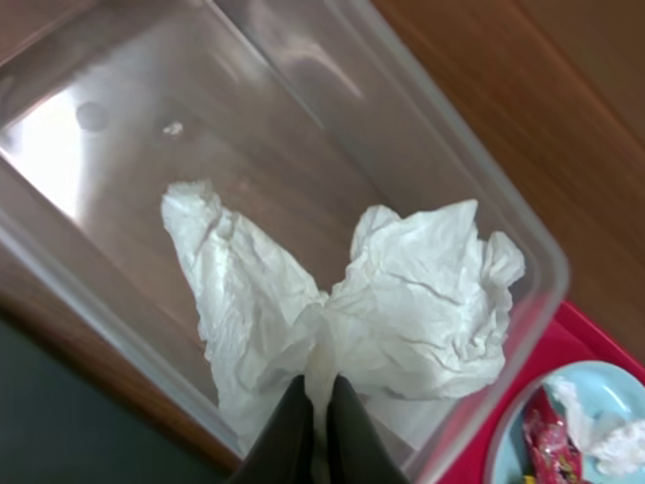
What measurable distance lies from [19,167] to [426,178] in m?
0.234

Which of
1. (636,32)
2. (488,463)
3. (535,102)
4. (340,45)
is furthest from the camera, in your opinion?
(636,32)

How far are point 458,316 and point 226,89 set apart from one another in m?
0.224

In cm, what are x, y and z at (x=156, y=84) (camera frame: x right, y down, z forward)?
(-10.3, -9.8, 27.0)

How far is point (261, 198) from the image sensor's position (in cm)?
28.6

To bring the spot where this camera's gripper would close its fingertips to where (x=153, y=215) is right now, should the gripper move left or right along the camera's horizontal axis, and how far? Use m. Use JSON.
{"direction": "left", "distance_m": 0.102}

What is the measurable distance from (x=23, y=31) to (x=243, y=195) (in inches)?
6.09

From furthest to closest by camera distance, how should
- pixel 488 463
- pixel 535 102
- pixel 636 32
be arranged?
1. pixel 636 32
2. pixel 535 102
3. pixel 488 463

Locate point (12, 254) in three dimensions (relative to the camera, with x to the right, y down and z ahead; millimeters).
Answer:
(-171, 7, 239)

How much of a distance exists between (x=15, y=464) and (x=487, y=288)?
26.0 centimetres

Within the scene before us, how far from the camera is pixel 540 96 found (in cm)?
36.9

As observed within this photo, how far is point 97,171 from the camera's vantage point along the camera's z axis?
0.256 m

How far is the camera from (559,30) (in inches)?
14.76

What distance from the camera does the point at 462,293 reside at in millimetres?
124

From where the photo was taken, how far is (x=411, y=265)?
119mm

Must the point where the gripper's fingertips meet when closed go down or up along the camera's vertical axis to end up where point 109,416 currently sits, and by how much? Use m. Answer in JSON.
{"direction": "down", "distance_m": 0.065}

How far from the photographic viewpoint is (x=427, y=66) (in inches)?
13.17

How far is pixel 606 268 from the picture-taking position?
38.1cm

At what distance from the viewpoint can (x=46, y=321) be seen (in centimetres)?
24.2

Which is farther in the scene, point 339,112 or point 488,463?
point 488,463

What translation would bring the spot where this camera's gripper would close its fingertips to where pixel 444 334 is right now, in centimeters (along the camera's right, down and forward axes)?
(3.5, -0.8, 2.8)

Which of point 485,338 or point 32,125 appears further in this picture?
point 32,125

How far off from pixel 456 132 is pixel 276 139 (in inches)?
4.79

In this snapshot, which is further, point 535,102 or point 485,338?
point 535,102

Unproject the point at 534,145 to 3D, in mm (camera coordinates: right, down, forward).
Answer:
(178, -81, 364)

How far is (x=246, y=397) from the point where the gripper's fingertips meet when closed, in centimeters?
1.9

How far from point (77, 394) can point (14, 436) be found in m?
0.036
